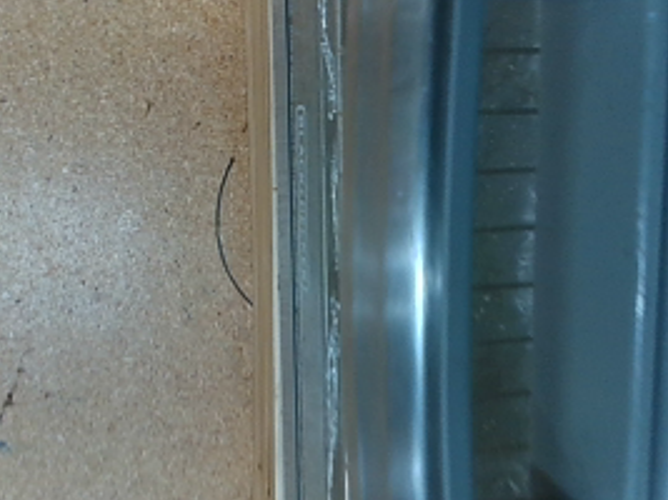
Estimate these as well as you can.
Looking through the camera, the surface at (659,136) is about 125 millimeters away.
In this image, the depth of the surface at (53,283) is roughly 339 millimeters.
The distance from the surface at (361,391) to the surface at (659,136) is 64 millimeters.
